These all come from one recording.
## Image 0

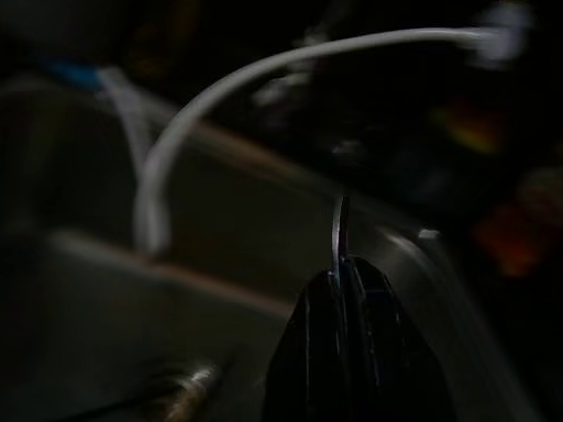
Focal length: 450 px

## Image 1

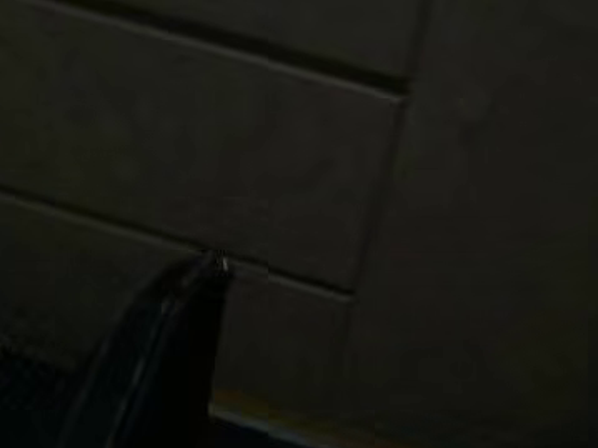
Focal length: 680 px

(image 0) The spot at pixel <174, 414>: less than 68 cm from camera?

yes

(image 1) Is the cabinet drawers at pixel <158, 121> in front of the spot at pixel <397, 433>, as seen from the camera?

yes

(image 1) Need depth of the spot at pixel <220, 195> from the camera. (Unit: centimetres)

roughly 67.8 cm

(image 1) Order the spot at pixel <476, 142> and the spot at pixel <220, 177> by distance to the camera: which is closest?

the spot at pixel <476, 142>

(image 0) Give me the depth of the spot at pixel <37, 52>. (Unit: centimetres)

roughly 42.8 cm

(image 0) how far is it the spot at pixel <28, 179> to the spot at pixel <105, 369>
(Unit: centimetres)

roughly 21.5 cm

